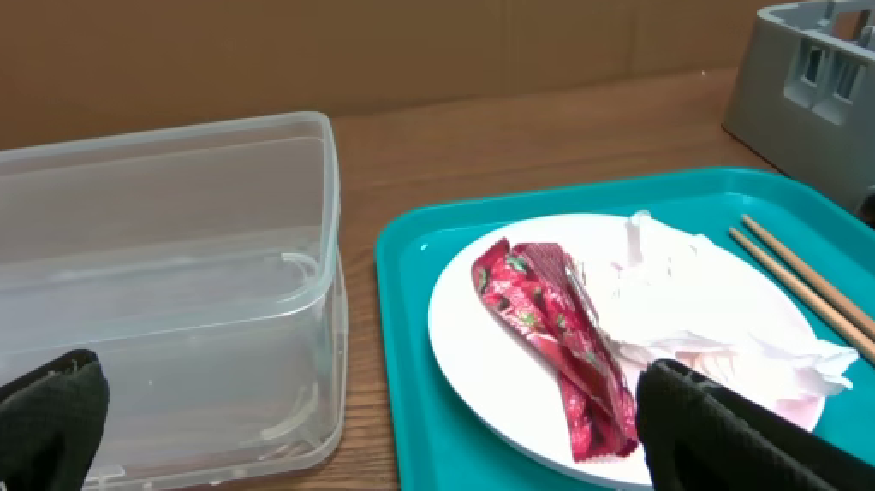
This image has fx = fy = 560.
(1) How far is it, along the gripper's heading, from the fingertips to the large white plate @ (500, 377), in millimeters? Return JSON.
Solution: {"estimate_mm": 137}
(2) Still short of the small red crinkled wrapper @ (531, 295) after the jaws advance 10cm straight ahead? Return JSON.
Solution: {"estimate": true}
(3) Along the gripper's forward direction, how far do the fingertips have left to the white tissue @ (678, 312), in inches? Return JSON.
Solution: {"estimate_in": 5.4}
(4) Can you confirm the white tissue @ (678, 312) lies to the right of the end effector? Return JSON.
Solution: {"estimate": true}
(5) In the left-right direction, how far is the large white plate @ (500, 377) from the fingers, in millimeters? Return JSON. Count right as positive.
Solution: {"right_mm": 64}
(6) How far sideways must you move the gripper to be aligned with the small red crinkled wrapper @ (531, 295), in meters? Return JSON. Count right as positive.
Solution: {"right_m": 0.086}
